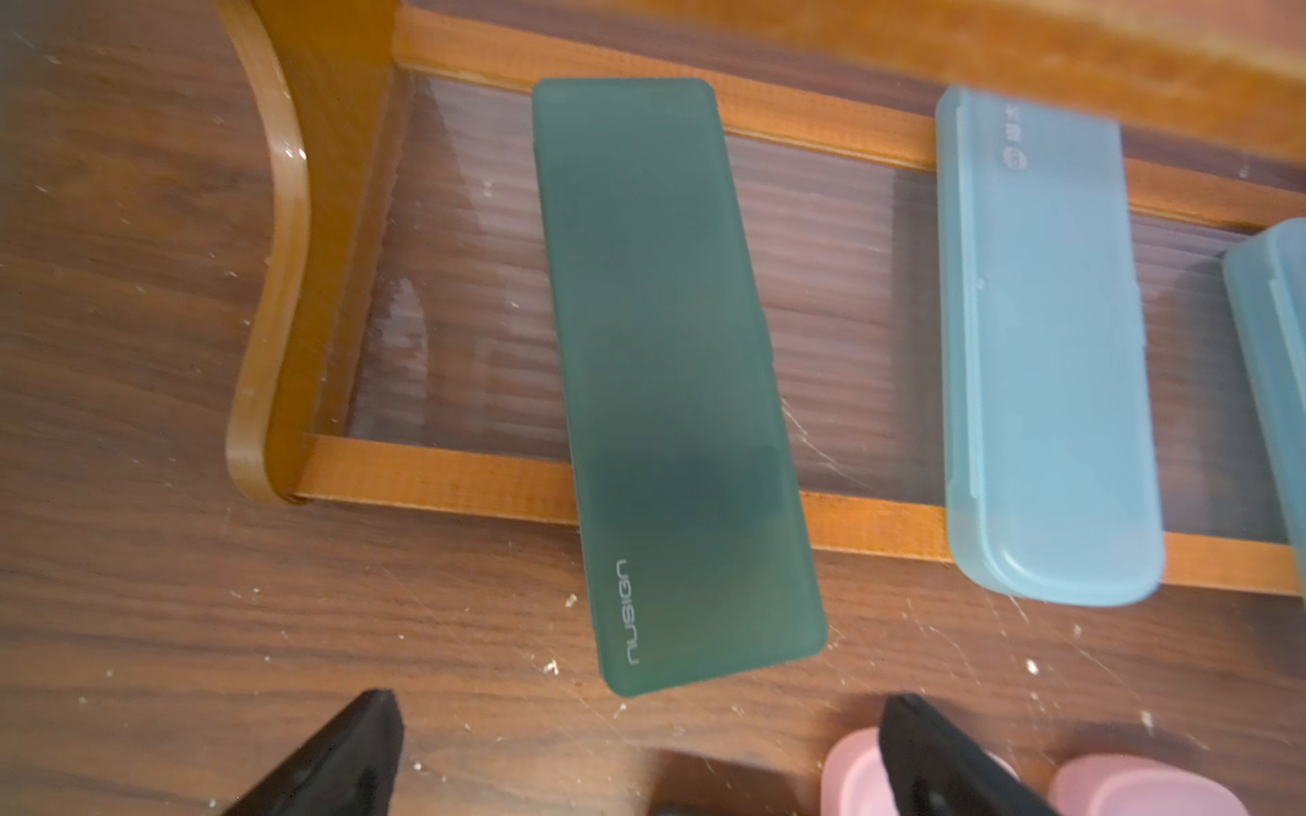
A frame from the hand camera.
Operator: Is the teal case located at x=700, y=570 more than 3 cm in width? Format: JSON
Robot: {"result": true}
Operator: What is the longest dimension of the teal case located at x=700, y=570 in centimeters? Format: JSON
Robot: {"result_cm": 19.0}
